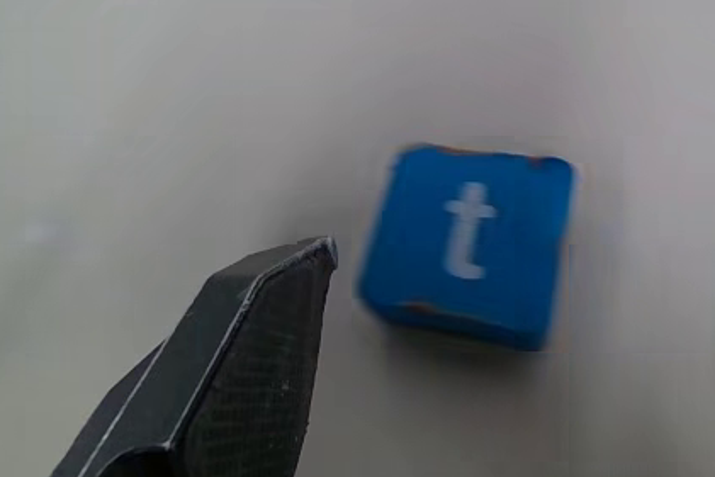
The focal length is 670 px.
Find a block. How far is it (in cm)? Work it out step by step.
Location: (466, 246)
Opposite edges: (377, 221), (559, 257)
Apparent size = √((559 - 377)² + (257 - 221)²) = 186 px
Real size ≈ 2.8 cm
Distance from the camera = focal length · real size / apparent size = 670 · 2.8 / 186 = 10.1 cm
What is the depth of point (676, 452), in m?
0.098
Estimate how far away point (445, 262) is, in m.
0.101
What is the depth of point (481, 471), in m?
0.097
